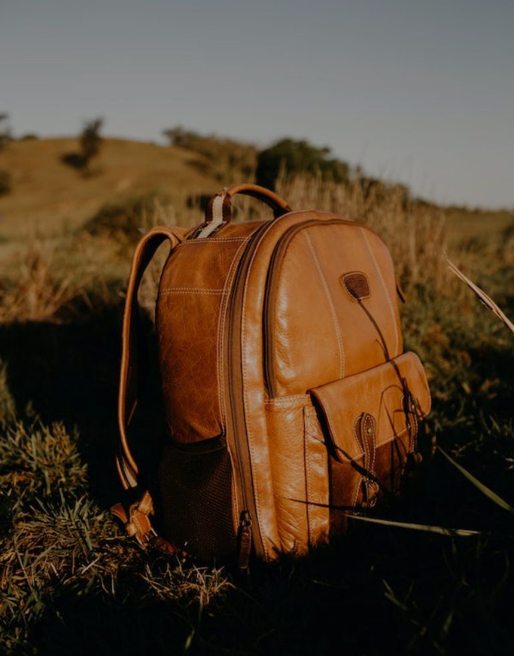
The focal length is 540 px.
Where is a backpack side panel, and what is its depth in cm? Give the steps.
Location: (196, 394)
Edge pixels: (196, 554), (198, 241)
Size in the image = √((198 - 196)² + (554 - 241)²) = 313 px
Real size ≈ 36.4 cm
Depth = focal length · real size / size in the image = 540 · 36.4 / 313 = 62.8 cm
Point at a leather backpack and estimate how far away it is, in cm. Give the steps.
Location: (271, 382)
Edge pixels: (244, 566), (297, 210)
Size in the image = √((297 - 244)² + (566 - 210)²) = 360 px
Real size ≈ 41.5 cm
Depth = focal length · real size / size in the image = 540 · 41.5 / 360 = 62.2 cm
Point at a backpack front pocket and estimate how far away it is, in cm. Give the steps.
Location: (371, 430)
Edge pixels: (336, 531), (404, 353)
Size in the image = √((404 - 336)² + (531 - 353)²) = 191 px
Real size ≈ 22.9 cm
Depth = focal length · real size / size in the image = 540 · 22.9 / 191 = 64.7 cm
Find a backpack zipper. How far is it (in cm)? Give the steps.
Location: (239, 414)
Edge pixels: (244, 566), (252, 235)
Size in the image = √((252 - 244)² + (566 - 235)²) = 331 px
Real size ≈ 36.4 cm
Depth = focal length · real size / size in the image = 540 · 36.4 / 331 = 59.4 cm
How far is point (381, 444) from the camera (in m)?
0.66
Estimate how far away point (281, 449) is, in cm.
59.4
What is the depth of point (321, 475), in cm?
61.4
